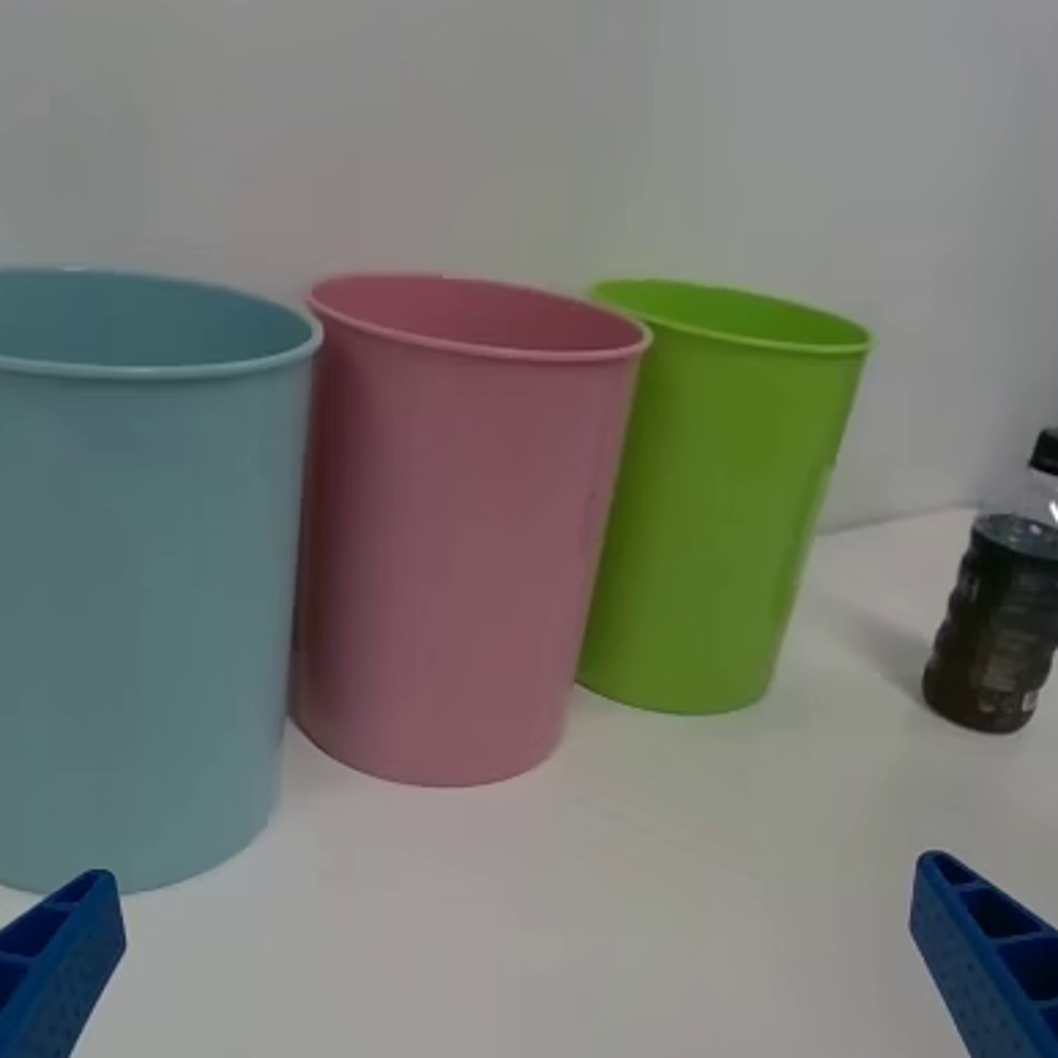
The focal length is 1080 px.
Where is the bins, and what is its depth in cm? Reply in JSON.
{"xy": [455, 520], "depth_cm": 45.8}
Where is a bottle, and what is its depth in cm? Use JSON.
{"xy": [1007, 586], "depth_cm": 60.9}
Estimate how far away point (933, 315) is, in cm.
87.1
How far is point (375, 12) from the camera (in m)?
0.511
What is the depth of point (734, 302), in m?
0.658
